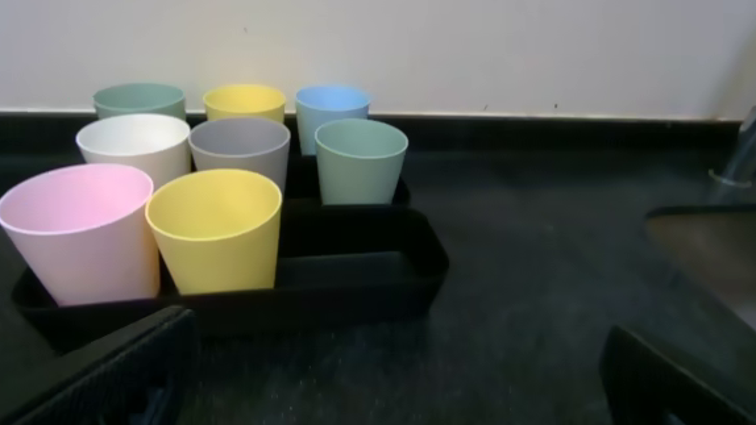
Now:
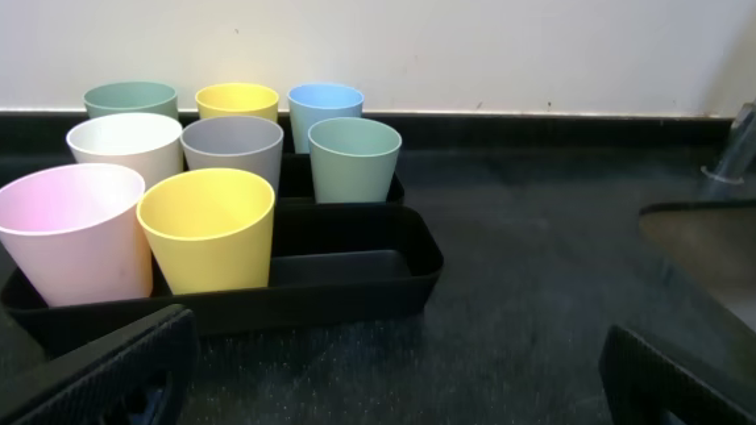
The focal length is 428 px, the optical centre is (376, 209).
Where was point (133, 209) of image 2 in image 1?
[142, 210]
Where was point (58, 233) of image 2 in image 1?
[68, 233]
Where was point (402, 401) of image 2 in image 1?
[407, 404]
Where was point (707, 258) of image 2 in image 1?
[715, 262]
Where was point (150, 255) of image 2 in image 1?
[158, 256]
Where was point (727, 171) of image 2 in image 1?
[735, 175]
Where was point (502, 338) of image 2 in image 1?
[508, 341]
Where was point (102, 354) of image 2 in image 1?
on the gripper
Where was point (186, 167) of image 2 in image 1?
[193, 168]
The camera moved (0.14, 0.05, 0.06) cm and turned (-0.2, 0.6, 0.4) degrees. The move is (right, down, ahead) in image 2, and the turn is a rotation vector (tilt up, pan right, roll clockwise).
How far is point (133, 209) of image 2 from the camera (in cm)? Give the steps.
Match in image 1: (142, 210)
Lens distortion: small
Without the rotation = (142, 210) rotated by (0.2, -0.6, -0.4) degrees = (136, 210)
Parallax in x = 136 - 133 = 3 px, too small to triangulate
Depth ≈ 23.7 cm
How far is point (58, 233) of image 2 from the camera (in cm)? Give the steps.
Match in image 1: (68, 233)
Lens distortion: small
Without the rotation = (68, 233) rotated by (0.2, -0.6, -0.4) degrees = (61, 234)
Parallax in x = 61 - 58 = 3 px, too small to triangulate
Depth ≈ 20.9 cm
